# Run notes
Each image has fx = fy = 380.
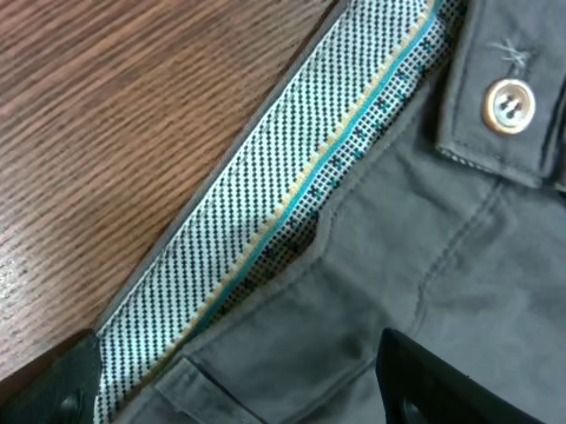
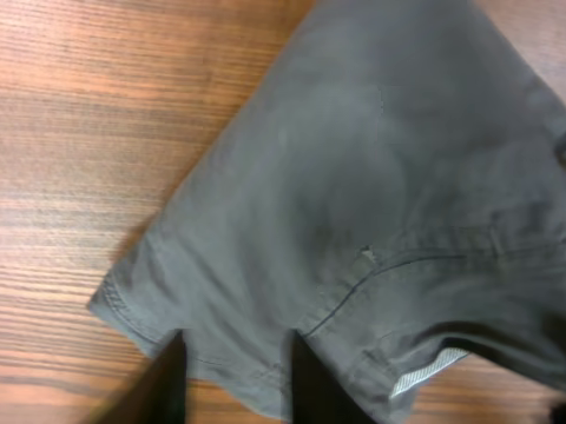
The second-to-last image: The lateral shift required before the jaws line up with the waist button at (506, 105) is 3 inches right.
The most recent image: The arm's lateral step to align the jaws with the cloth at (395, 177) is 4 inches right.
